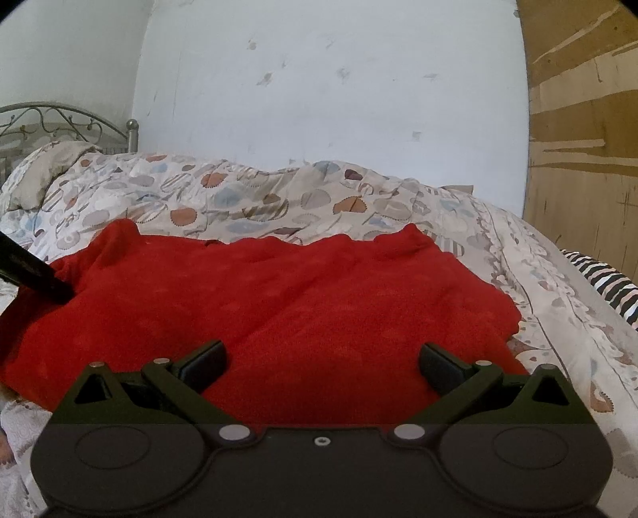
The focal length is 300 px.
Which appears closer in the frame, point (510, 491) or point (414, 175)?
point (510, 491)

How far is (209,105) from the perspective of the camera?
1425 millimetres

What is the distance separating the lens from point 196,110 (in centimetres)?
144.5

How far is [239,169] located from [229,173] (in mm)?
39

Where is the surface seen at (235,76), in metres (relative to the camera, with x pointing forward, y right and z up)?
(1.346, -0.488, 1.112)

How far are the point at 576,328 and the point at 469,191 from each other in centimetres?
108.0

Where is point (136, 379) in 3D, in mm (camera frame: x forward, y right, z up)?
(77, -59, -33)

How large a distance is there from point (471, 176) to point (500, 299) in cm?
134.6

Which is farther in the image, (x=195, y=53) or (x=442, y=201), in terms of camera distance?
(x=195, y=53)

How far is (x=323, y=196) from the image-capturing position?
1.835ft

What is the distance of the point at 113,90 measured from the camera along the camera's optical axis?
1244 millimetres

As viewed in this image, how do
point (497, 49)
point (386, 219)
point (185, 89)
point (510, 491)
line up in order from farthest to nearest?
1. point (185, 89)
2. point (497, 49)
3. point (386, 219)
4. point (510, 491)

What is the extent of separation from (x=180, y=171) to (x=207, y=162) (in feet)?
0.243

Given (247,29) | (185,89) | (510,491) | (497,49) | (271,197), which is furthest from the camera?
(185,89)

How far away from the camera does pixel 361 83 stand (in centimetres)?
126.1

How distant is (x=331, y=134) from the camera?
1.377m

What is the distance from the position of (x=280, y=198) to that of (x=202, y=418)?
0.544m

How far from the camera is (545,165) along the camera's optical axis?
40.11 inches

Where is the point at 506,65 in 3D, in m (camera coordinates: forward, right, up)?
(1.051, 0.969, 1.107)

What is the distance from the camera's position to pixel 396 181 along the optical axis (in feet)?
2.285

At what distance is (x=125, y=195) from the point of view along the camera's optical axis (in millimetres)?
510

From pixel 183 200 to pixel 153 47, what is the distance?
181.1cm

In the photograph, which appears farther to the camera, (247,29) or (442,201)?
(247,29)
